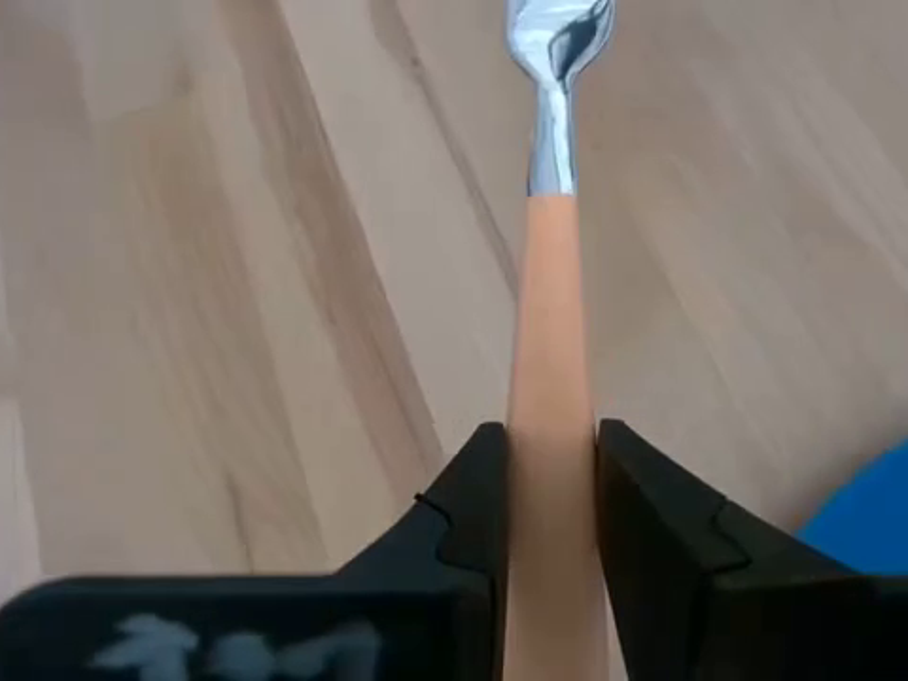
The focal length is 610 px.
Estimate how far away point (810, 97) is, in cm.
22.8
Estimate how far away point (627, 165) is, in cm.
22.7
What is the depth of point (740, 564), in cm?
5.8
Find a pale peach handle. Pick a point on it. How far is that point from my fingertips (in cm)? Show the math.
Where the fingertips would meet: pixel (551, 445), depth: about 10.9 cm
Pale peach handle: pixel (557, 598), depth: about 9.0 cm
Ahead = object depth - fingertip depth = 9.0 - 10.9 = -1.9 cm
Right of the fingertips: about -0.1 cm
Down from the fingertips: about 1.9 cm
Distance = sqrt(ahead^2 + right^2 + down^2) = sqrt((-1.9)^2 + (-0.1)^2 + 1.9^2) = 2.7 cm
